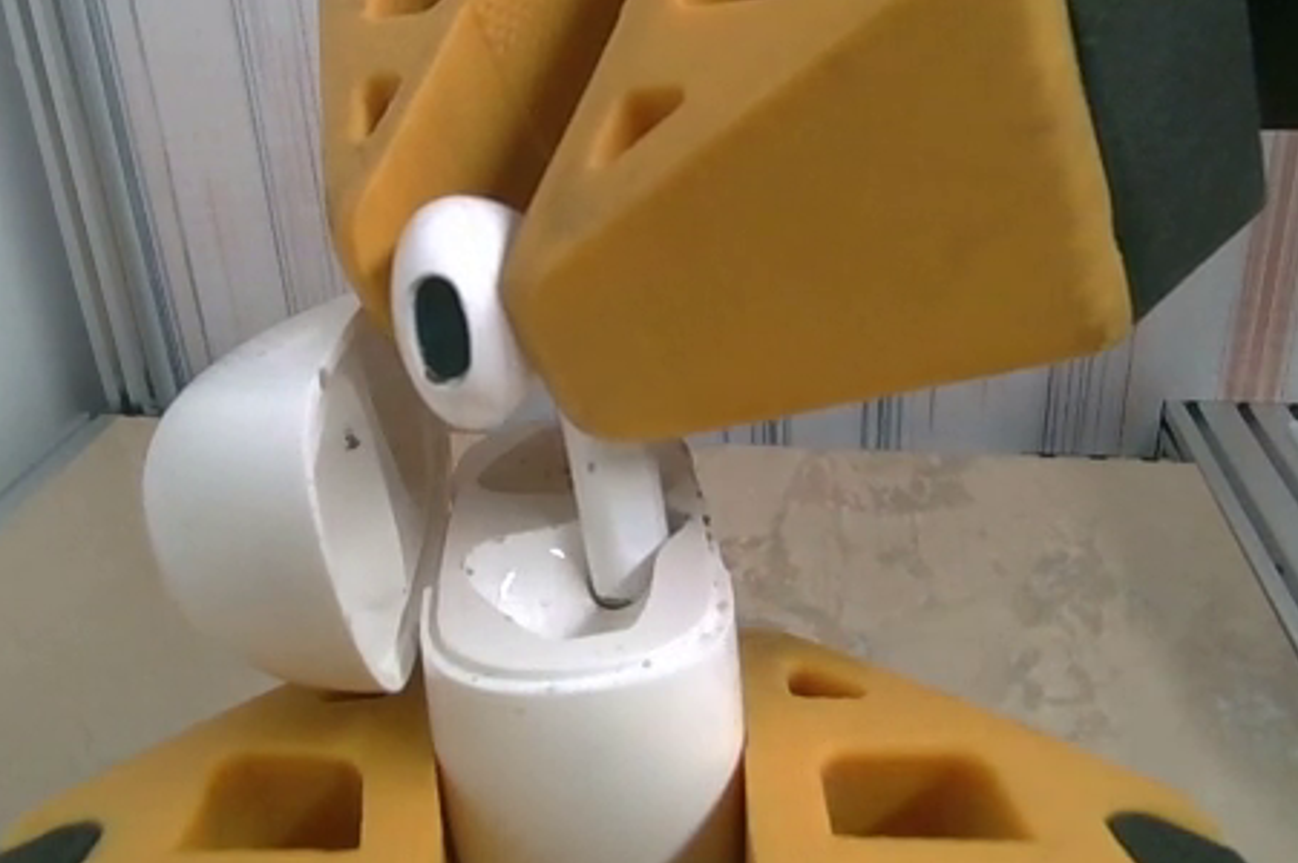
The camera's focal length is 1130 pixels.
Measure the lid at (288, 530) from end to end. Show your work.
Actual span ≈ 2.5 cm
Edges: (271, 673), (316, 310)
Span in pixels = √((316 − 271)² + (673 − 310)²) = 366 px
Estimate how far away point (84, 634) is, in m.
0.583
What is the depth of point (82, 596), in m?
0.612
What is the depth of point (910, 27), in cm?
6.2
